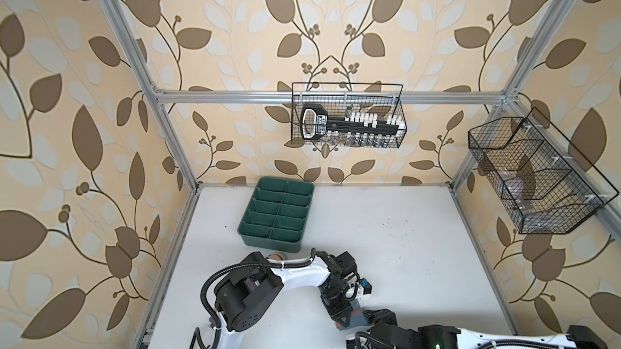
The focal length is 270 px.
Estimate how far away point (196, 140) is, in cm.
108.2
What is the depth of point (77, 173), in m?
0.666
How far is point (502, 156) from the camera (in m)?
0.891
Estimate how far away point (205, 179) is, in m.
1.253
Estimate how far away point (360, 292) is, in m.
0.793
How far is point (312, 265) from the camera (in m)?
0.624
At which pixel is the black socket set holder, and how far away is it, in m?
(354, 128), 0.847 m
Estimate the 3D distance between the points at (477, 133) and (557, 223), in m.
0.352
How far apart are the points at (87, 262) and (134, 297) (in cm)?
23.0
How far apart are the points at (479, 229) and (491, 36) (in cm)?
66.9
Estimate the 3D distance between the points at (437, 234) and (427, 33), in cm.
68.0
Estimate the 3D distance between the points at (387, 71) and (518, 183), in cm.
52.1
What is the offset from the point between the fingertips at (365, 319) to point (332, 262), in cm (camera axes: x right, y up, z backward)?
-10.1, 18.1, 8.7
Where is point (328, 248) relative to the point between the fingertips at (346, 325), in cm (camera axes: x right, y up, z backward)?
-3.6, 20.1, -23.5
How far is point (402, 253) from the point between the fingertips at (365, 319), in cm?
34.1
